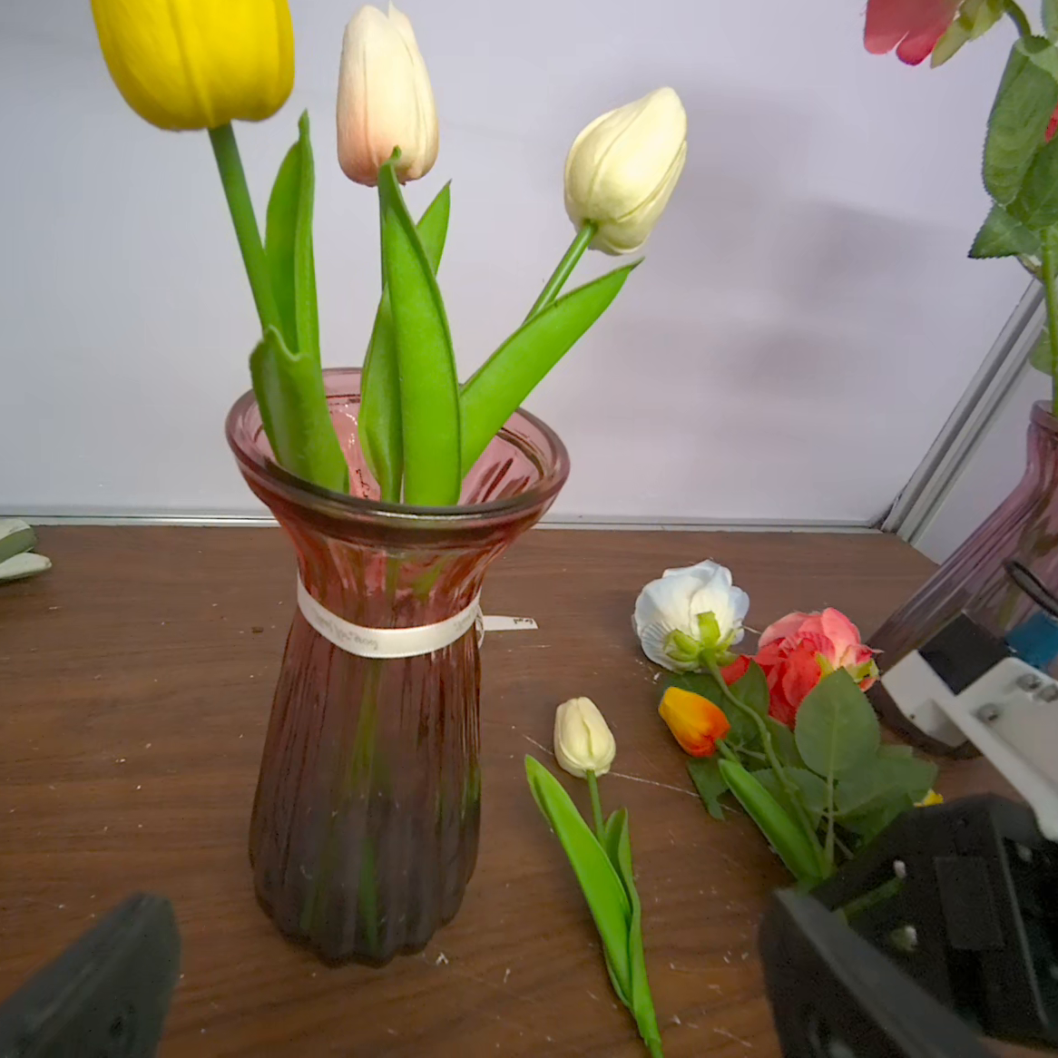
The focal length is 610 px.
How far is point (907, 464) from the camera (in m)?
0.710
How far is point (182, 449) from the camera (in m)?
0.514
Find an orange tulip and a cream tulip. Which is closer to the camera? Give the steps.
Orange tulip: pixel (692, 715), depth ≈ 38.8 cm
Cream tulip: pixel (626, 156), depth ≈ 18.7 cm
Comparison: 18.7 < 38.8
Closer to the camera: cream tulip
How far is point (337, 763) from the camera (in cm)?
20.9
